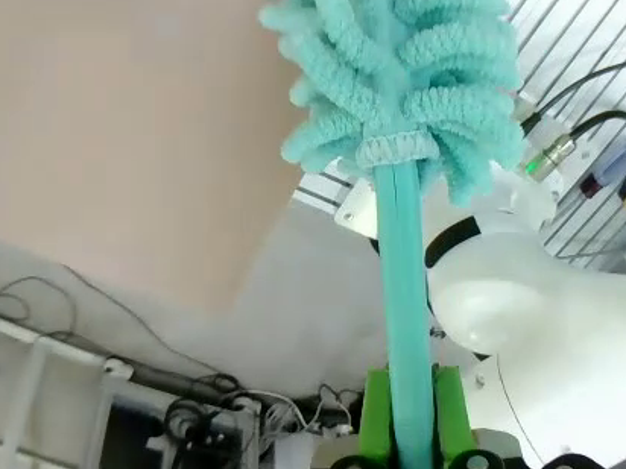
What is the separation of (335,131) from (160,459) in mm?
2070

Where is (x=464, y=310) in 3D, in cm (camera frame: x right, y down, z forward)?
(11.6, 5.9, 41.3)

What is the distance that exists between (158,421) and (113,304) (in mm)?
436

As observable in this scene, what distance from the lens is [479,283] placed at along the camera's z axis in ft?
1.316

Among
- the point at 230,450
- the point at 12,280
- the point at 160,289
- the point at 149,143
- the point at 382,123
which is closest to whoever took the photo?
the point at 382,123

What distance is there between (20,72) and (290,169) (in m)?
0.244

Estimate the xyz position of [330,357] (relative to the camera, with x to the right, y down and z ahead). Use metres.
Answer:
(0.058, 0.436, 1.927)

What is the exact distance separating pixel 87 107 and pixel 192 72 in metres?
0.094

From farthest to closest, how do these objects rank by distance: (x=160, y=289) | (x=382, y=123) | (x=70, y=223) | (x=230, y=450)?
(x=230, y=450) > (x=160, y=289) > (x=70, y=223) > (x=382, y=123)

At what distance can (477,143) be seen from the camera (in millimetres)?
117

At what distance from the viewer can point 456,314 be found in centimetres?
41.9

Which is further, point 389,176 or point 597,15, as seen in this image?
point 597,15

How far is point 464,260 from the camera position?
0.421m

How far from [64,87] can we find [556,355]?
0.415 m

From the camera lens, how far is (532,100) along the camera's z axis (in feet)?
1.859

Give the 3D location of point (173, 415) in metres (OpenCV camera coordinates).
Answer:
(-0.489, 0.615, 1.794)

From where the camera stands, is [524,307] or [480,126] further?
[524,307]

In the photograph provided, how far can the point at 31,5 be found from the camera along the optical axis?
1.184ft

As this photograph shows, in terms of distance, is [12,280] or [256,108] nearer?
[256,108]

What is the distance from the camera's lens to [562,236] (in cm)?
68.2

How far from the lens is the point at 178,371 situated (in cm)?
195.7

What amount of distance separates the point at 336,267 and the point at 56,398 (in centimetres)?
132.7

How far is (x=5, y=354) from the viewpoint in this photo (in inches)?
75.47
